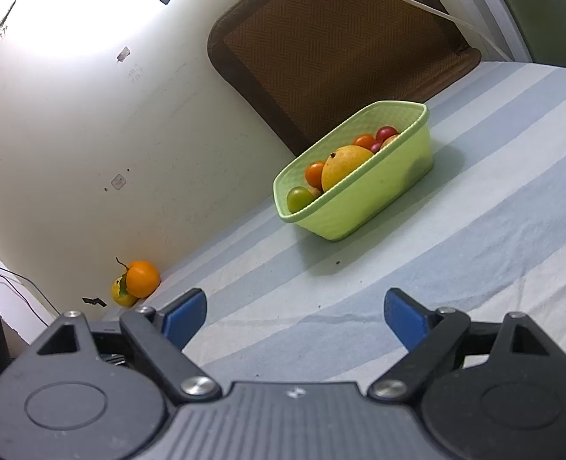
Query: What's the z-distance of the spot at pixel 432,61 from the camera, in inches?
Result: about 18.6 in
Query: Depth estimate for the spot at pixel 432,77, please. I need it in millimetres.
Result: about 486 mm
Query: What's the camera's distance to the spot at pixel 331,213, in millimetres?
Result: about 329 mm
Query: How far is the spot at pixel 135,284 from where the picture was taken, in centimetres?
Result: about 65.9 cm
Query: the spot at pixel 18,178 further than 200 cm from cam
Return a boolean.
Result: false
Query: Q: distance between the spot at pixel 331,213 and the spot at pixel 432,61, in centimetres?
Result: about 37.7 cm
